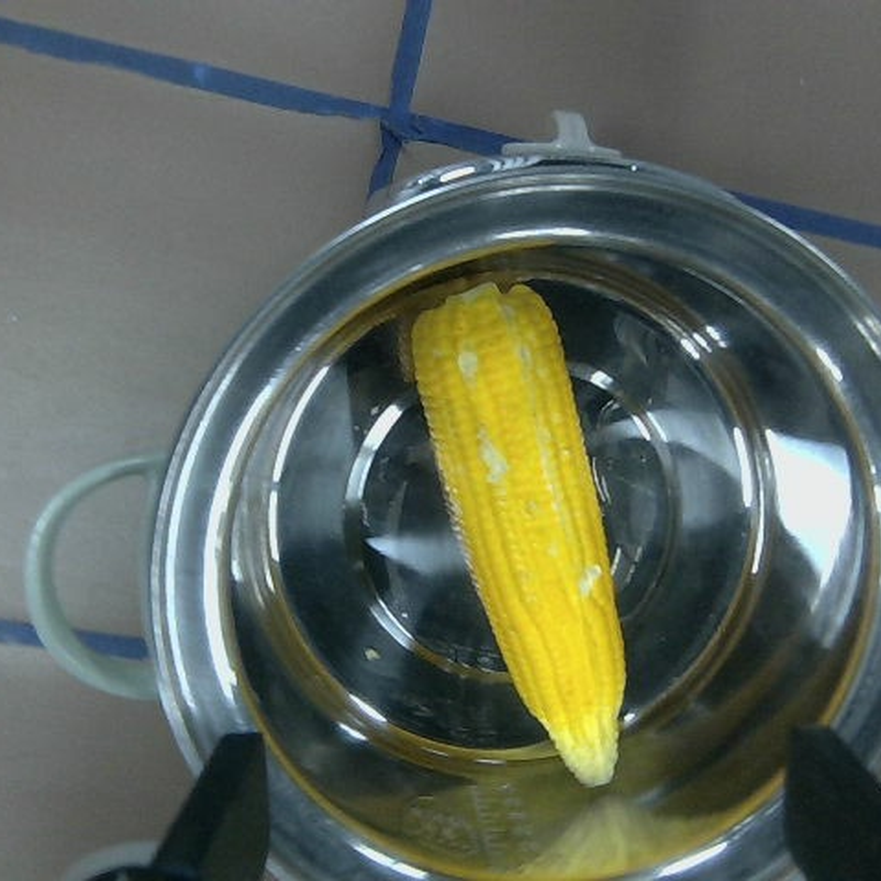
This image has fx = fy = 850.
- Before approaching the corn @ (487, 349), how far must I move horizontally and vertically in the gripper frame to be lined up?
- It's 0.2cm left and 7.4cm up in the gripper's frame.
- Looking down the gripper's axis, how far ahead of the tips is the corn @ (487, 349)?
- 12.4cm or so.
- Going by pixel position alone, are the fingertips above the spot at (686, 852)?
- Yes.
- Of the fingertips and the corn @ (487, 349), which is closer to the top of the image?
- The corn @ (487, 349) is nearer the top of the image than the fingertips.
